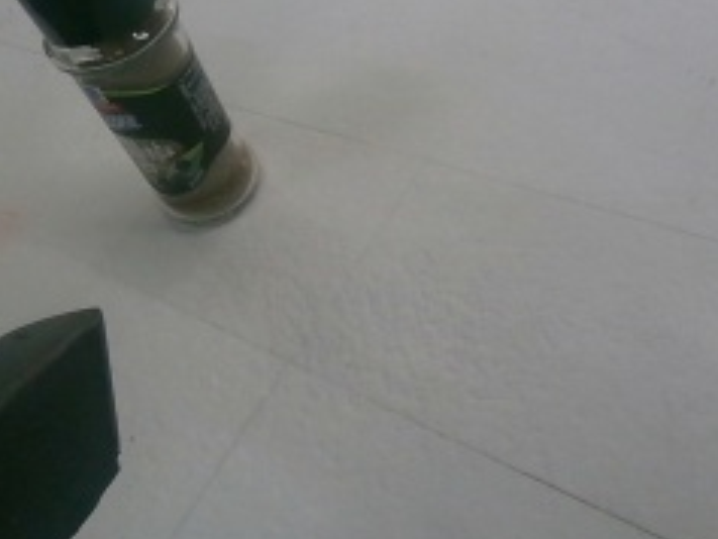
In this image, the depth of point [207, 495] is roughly 0.190m.
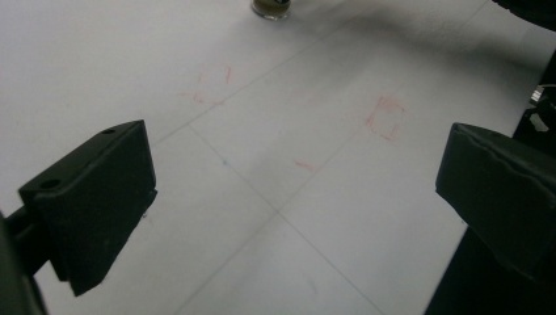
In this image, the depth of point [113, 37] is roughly 0.236m.
